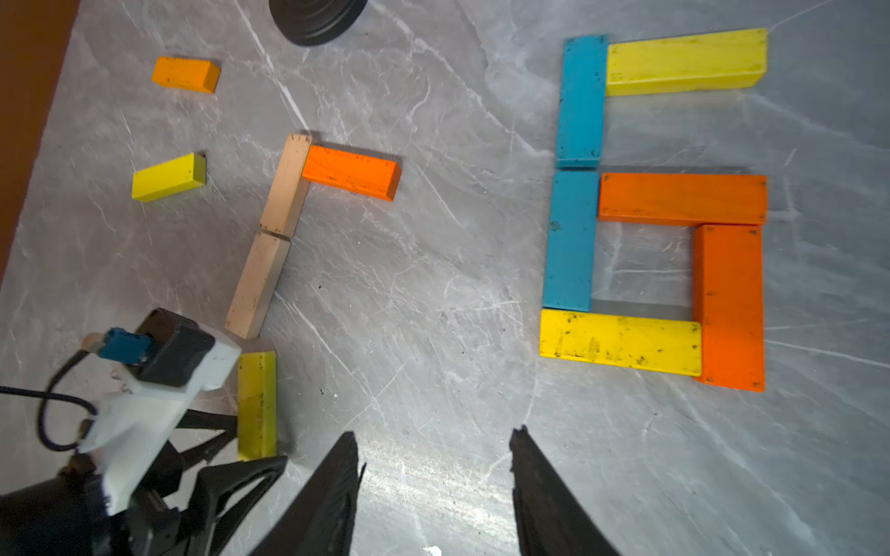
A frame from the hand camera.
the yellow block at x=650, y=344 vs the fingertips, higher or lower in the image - higher
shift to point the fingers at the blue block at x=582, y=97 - right 10.3 cm, then up 9.2 cm
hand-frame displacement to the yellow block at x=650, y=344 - right 13.1 cm, then down 3.5 cm, then forward 9.2 cm
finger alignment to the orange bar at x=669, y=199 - right 14.8 cm, then up 3.7 cm
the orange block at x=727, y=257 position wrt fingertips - right 17.5 cm, then up 1.1 cm, then forward 11.0 cm
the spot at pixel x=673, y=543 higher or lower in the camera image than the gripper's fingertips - lower
